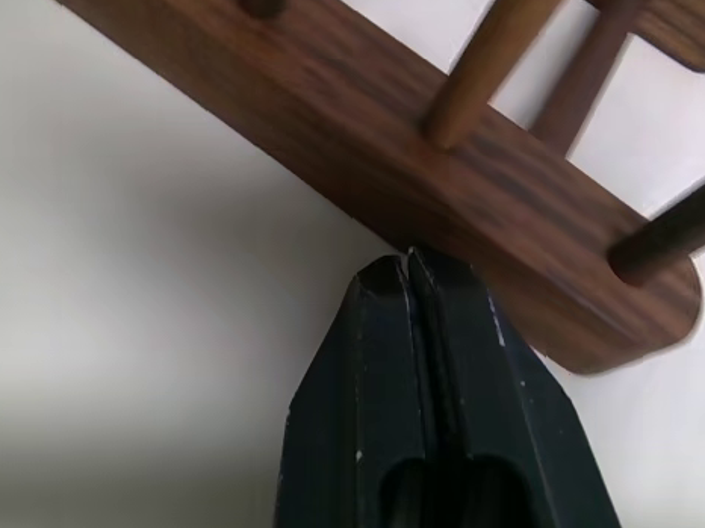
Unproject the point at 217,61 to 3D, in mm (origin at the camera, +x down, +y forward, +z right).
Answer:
(-34, 97, -22)

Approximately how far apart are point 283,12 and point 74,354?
0.208ft

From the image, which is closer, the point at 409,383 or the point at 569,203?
the point at 409,383

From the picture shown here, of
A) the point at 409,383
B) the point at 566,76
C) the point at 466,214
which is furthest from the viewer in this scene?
the point at 566,76

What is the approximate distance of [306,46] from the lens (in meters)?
0.096

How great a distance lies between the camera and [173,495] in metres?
0.082

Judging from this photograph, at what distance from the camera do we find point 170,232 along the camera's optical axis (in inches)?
3.81

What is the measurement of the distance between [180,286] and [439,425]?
5.0 centimetres

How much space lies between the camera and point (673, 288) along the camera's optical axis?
0.096 meters

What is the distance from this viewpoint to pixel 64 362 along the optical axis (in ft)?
0.279

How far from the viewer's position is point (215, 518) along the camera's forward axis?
8.2 centimetres

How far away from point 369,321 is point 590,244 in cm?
4.3

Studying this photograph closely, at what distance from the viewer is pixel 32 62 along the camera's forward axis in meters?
0.102

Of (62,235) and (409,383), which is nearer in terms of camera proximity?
(409,383)

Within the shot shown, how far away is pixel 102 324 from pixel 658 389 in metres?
0.096

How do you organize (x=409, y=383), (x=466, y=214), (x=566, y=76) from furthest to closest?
(x=566, y=76) > (x=466, y=214) > (x=409, y=383)

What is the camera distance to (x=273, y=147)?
0.105 m

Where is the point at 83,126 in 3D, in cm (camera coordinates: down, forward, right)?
(-2.4, 10.0, -4.6)

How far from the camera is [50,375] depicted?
0.084 m

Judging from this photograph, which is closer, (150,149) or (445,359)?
(445,359)

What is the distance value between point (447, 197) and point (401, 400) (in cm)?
3.8

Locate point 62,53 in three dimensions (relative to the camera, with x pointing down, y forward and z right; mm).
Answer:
(-38, 104, -52)
